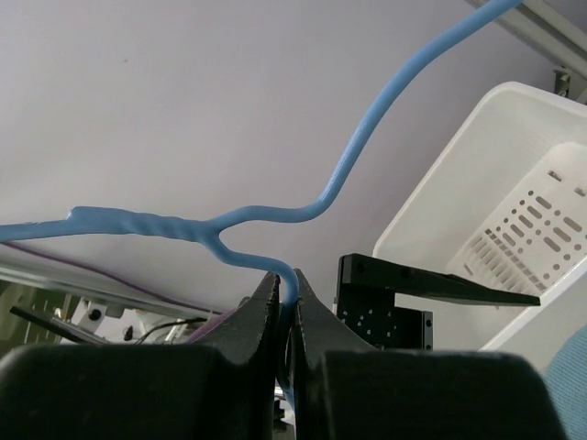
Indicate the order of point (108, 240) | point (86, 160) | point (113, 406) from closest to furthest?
point (113, 406), point (86, 160), point (108, 240)

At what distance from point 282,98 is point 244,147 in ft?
0.330

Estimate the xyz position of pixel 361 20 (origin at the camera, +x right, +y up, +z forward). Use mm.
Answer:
(96, 285, 502)

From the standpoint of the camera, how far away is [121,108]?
53.7 centimetres

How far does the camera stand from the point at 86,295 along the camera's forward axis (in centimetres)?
69.9

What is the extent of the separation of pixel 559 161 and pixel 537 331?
287mm

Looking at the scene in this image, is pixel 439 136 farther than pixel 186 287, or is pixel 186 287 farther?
pixel 186 287

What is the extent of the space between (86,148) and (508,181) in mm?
680

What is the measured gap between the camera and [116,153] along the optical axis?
576 millimetres

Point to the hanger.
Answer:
(147, 225)

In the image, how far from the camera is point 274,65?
52.5 cm

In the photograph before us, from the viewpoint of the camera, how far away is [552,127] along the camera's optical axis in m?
0.506

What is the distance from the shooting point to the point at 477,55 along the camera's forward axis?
549mm

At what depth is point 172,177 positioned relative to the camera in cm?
61.2

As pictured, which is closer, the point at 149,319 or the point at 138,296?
the point at 138,296

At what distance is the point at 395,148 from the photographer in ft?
2.061

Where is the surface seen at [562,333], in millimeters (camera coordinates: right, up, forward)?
(311, -127, 410)

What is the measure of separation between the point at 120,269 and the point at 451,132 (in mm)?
676
